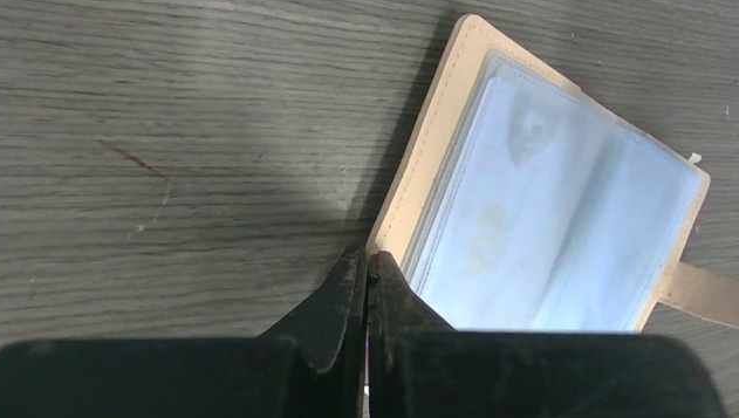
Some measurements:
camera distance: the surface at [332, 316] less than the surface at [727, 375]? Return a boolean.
True
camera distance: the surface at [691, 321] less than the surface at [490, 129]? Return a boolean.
False
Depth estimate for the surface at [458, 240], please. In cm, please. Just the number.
16.8
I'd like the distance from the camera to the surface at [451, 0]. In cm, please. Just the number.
14.9
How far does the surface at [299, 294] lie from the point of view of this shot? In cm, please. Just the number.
15.5
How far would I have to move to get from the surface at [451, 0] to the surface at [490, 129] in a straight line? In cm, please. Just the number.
4.1
